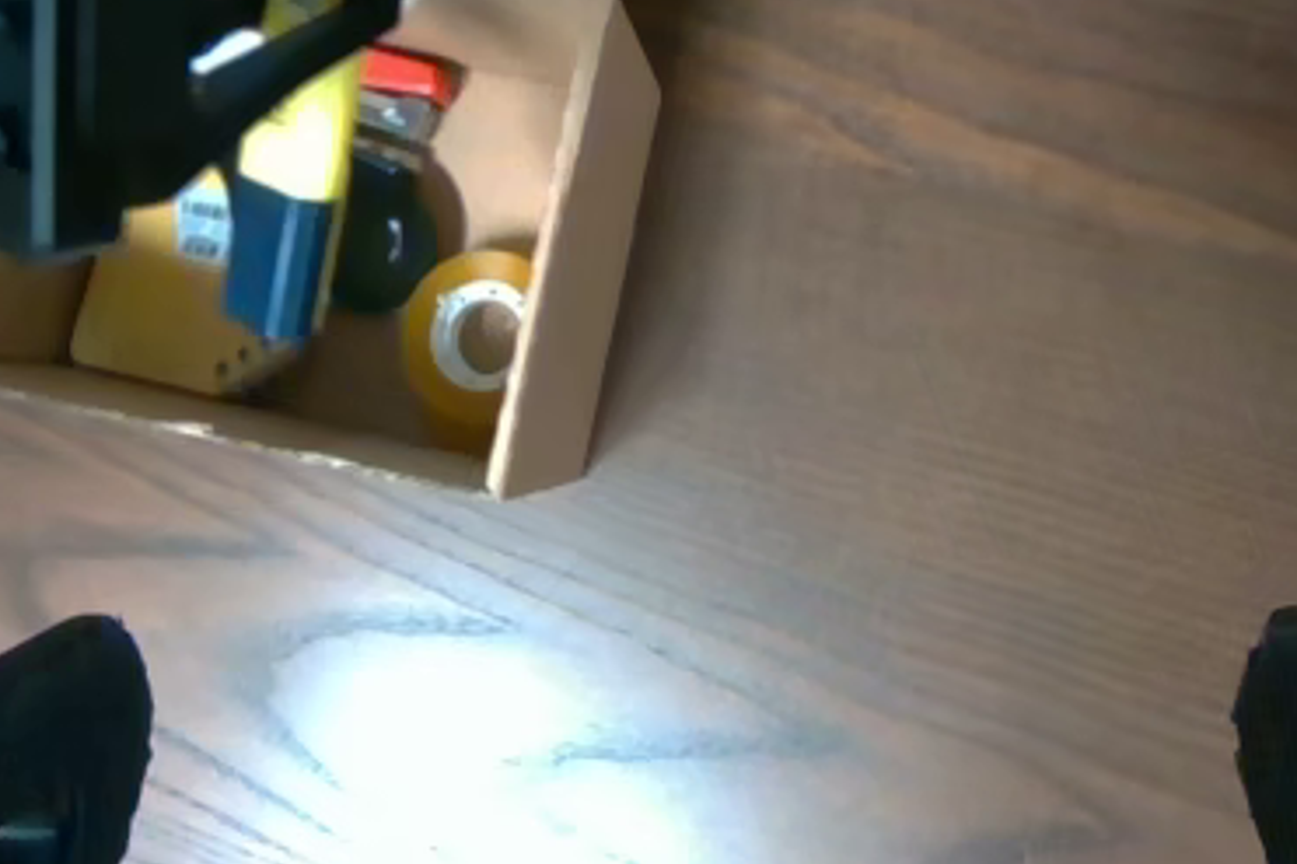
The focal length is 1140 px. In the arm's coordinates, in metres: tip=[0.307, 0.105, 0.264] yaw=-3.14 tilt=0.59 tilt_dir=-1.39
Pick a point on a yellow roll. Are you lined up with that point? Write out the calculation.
Yellow roll: pixel (473, 288)
Spot straight below the gripper: (782, 528)
Offset right in the image ≈ -0.098 m
Offset up in the image ≈ 0.076 m
Image right, in the arm's axes = (cos(yaw), sin(yaw)) = (cos(-3.14), sin(-3.14)) = (-1.000, -0.002)
Image up, in the arm's axes = (-sin(yaw), cos(yaw)) = (0.002, -1.000)
Move = offset right × image right + offset up × image up = -0.098 × (-1.000, -0.002) + 0.076 × (0.002, -1.000) = (0.098, -0.076) m
New position = tip + move = (0.307, 0.105) + (0.098, -0.076) = (0.405, 0.029) m
Length of the move = √(0.098² + (-0.076)²) = 0.124 m
Lined up (within 0.02 m)? 0.124 ≥ 0.02, so no
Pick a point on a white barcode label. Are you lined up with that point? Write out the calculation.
White barcode label: pixel (194, 243)
Spot straight below the gripper: (782, 528)
Offset right in the image ≈ -0.197 m
Offset up in the image ≈ 0.093 m
Image right, in the arm's axes = (cos(yaw), sin(yaw)) = (cos(-3.14), sin(-3.14)) = (-1.000, -0.002)
Image up, in the arm's axes = (-sin(yaw), cos(yaw)) = (0.002, -1.000)
Move = offset right × image right + offset up × image up = -0.197 × (-1.000, -0.002) + 0.093 × (0.002, -1.000) = (0.197, -0.093) m
New position = tip + move = (0.307, 0.105) + (0.197, -0.093) = (0.504, 0.012) m
Length of the move = √(0.197² + (-0.093)²) = 0.218 m
Lined up (within 0.02 m)? 0.218 ≥ 0.02, so no
